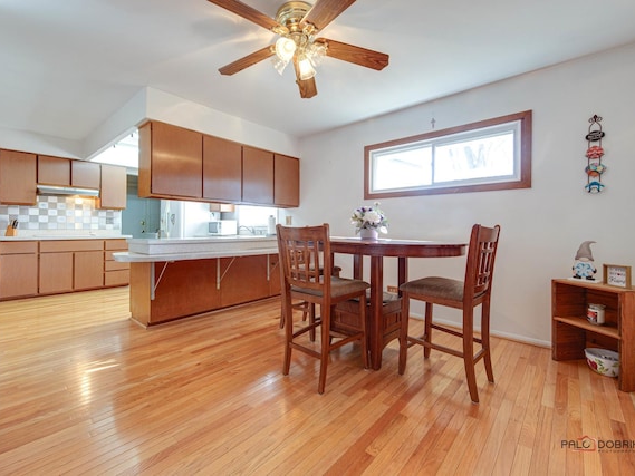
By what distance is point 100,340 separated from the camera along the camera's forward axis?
255cm

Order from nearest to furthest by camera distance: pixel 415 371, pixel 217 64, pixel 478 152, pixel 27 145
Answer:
pixel 415 371 → pixel 217 64 → pixel 478 152 → pixel 27 145

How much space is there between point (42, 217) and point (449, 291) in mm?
5811

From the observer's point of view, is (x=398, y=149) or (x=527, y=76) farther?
(x=398, y=149)

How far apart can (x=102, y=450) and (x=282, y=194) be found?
351cm

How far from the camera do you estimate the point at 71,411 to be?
5.13 ft

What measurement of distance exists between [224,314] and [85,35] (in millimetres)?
2732

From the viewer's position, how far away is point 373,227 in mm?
2450

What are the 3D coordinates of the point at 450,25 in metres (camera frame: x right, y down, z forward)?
(0.91, -1.46, 2.03)

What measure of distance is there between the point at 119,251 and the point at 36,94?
2.50 metres

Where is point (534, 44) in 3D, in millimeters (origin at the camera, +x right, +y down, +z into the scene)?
(1626, -1459, 2243)

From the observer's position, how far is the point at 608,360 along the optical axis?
6.70 feet

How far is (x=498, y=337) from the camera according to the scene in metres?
2.80

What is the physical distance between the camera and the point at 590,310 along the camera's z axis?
7.15 ft

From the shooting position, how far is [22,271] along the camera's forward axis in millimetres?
3979

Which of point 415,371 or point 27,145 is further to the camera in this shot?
point 27,145

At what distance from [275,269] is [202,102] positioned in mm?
2248

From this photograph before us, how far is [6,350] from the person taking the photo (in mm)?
2305

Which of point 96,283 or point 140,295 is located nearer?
point 140,295

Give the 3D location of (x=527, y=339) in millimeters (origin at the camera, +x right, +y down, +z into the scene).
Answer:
(1864, 904, 2652)

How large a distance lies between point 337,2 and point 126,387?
2.52 meters

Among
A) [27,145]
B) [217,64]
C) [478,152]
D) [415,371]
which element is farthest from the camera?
[27,145]

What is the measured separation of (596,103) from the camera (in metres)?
2.37
